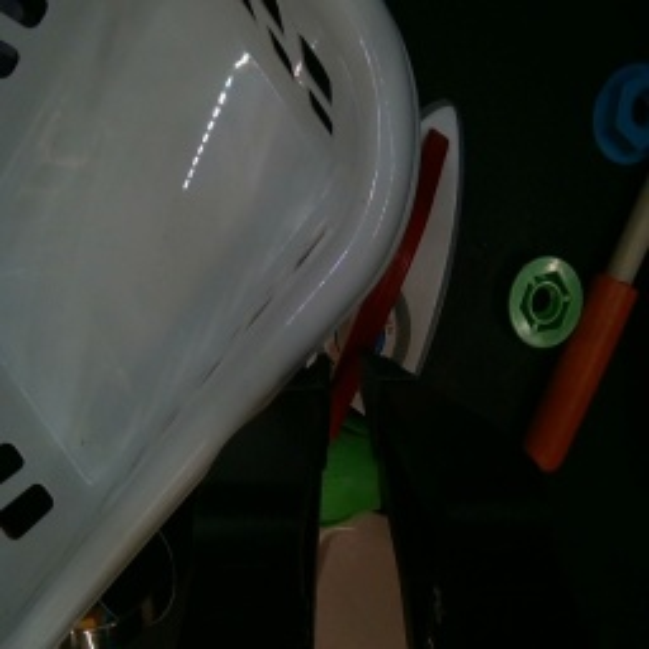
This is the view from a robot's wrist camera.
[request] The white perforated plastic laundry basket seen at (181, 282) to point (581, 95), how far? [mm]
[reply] It comes to 225 millimetres.
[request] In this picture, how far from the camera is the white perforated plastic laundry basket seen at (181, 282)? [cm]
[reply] About 23.2 centimetres from the camera.
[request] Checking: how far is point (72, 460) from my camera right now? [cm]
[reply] It's roughly 25.4 centimetres from the lens.
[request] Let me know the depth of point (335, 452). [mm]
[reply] It's about 199 millimetres away.
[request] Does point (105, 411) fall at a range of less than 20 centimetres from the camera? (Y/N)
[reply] N.
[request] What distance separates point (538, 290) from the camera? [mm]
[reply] 203 millimetres.
